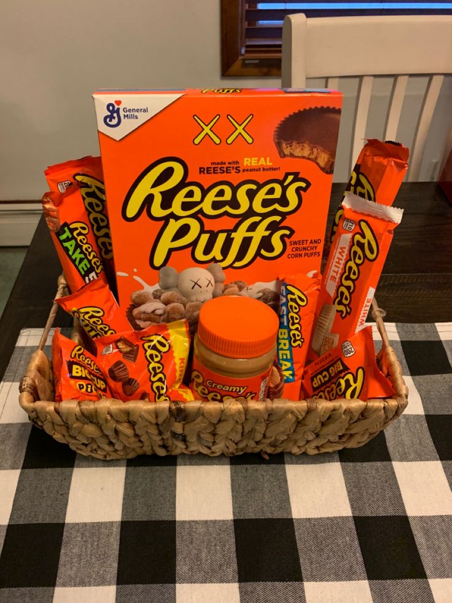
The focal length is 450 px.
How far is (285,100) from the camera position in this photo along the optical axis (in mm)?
487

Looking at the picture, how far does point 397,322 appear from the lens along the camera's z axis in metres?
0.70

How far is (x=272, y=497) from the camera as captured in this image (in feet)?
1.61

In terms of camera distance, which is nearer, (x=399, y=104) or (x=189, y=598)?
(x=189, y=598)

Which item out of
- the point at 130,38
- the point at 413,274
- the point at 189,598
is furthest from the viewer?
the point at 130,38

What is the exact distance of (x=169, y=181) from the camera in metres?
0.52

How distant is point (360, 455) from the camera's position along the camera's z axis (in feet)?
1.76

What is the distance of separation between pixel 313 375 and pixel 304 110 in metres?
0.31

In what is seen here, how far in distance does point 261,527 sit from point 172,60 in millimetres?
1437

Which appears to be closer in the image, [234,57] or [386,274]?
[386,274]

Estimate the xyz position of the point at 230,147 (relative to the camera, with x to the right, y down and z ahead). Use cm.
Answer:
(1, -17, 51)

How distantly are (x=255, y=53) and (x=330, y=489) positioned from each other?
138 cm

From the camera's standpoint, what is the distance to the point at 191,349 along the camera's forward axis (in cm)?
56

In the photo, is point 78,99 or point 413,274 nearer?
point 413,274

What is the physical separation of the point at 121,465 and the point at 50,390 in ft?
0.39

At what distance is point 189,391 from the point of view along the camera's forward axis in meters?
0.53

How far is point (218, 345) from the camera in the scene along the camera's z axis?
0.45 meters

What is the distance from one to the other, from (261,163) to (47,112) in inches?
52.6

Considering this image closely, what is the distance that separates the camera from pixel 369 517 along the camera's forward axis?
480 millimetres

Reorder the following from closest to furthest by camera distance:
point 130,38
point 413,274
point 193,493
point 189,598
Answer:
1. point 189,598
2. point 193,493
3. point 413,274
4. point 130,38

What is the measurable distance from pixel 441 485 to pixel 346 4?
1.49m

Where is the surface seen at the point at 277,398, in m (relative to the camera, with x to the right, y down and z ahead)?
(0.06, 0.11, 0.53)

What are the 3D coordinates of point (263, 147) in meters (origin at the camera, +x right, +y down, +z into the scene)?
(0.04, -0.17, 0.51)
